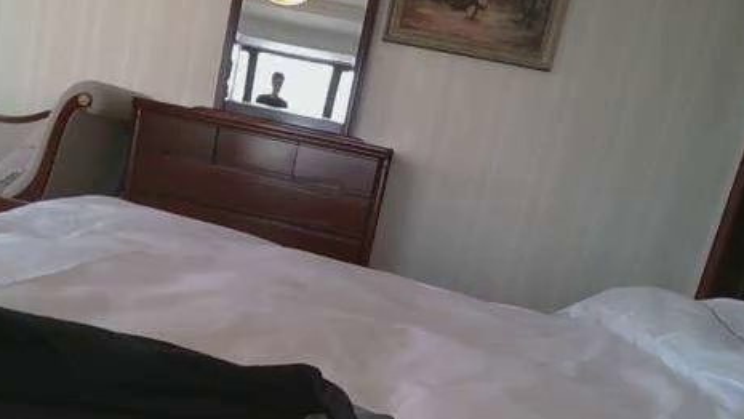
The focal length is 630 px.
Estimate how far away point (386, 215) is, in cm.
312.7
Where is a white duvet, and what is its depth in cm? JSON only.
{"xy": [695, 408], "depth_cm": 67.8}
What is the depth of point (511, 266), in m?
3.074
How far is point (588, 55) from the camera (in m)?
2.859
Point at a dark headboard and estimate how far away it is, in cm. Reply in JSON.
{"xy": [296, 187], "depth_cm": 267.9}
